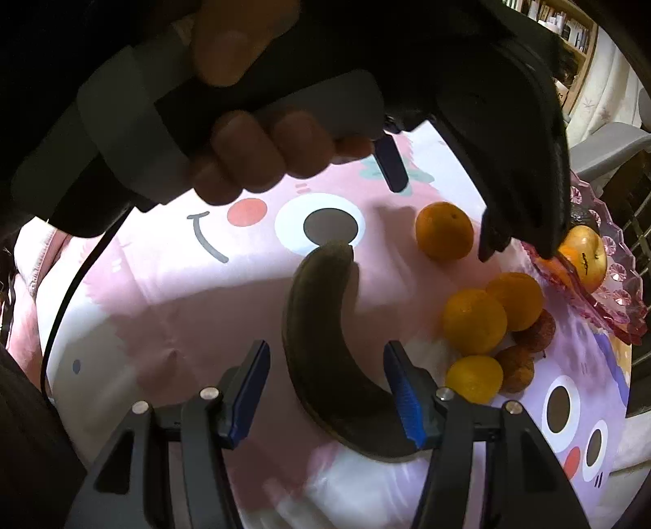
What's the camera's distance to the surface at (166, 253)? 17.2 cm.
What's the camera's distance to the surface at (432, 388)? 7.9 cm.
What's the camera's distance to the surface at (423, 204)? 21.1 cm.
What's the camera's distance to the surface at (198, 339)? 14.0 cm.
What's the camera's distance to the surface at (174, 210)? 19.5 cm.
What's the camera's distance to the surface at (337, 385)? 11.9 cm.
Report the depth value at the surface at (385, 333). 14.9 cm.
